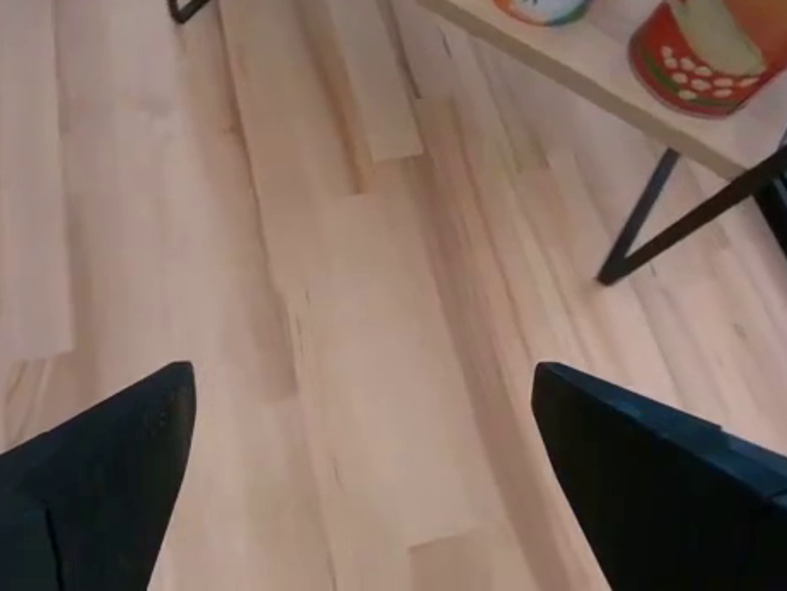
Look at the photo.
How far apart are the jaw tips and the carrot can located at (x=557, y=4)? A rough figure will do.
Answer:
10in.
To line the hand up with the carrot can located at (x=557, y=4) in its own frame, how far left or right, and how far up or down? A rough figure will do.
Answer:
Right by 4in, then up by 4in.
